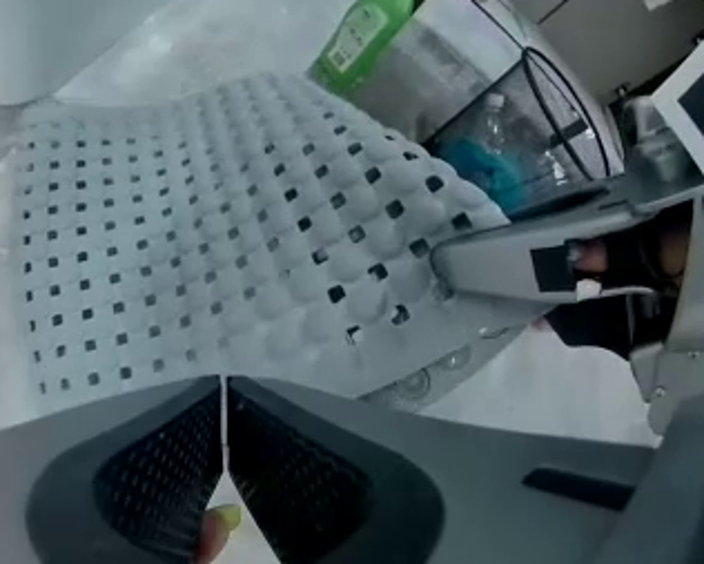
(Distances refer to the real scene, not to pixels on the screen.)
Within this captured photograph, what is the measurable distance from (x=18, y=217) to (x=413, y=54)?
0.890 meters

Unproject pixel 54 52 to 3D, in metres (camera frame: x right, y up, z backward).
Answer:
(-0.314, 0.253, -0.216)

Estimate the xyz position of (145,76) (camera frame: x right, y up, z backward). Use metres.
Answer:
(-0.276, 0.291, -0.355)

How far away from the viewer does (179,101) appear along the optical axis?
0.366m

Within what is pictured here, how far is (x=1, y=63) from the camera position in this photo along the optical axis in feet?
0.546

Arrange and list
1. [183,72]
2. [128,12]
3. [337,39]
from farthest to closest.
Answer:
[337,39] > [183,72] > [128,12]

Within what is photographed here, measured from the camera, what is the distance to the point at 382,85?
2.118 feet

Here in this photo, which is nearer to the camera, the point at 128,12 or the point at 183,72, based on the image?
the point at 128,12

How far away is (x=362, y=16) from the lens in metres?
0.442

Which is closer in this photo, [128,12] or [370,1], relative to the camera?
[128,12]

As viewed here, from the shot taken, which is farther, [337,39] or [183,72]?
[337,39]

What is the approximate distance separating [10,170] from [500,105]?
67.8 centimetres

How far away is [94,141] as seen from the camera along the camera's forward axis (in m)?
0.294

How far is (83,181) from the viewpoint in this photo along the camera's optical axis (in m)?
0.277

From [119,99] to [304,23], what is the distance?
43.5cm

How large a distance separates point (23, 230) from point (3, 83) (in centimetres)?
17.6

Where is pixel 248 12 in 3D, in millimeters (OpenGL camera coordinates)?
(-160, 507, -490)

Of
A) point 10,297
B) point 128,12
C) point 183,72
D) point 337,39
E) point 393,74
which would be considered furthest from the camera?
point 393,74

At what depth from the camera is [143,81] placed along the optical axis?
35.1 cm

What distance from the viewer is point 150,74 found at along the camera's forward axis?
0.359m

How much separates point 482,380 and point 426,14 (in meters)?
0.973

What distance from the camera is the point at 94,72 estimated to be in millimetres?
302

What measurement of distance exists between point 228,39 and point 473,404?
29.45 inches
